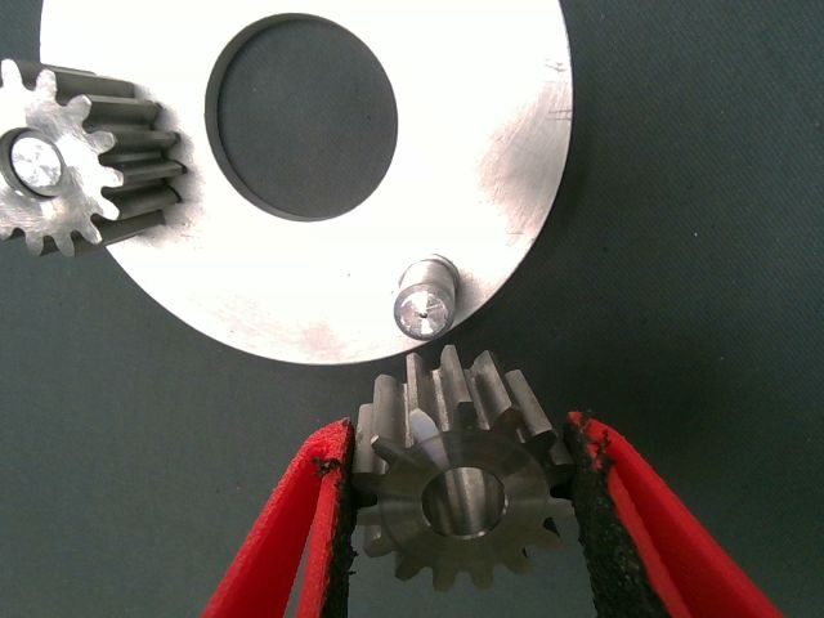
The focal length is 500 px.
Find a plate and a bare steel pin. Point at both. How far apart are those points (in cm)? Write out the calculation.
Plate: pixel (515, 129), depth: about 12.5 cm
Bare steel pin: pixel (425, 296), depth: about 11.4 cm
Offset in the image plane: about 4.8 cm
Depth offset = 12.5 - 11.4 = 1.1 cm
Distance = sqrt(offset in the image plane^2 + depth offset^2) = sqrt(4.8^2 + 1.1^2) = 4.9 cm
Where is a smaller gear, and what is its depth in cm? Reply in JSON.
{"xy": [457, 482], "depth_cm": 8.9}
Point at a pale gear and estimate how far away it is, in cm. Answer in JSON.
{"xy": [77, 162], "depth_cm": 10.6}
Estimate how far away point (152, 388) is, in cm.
16.2
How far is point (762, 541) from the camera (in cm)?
16.4
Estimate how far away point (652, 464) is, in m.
0.159
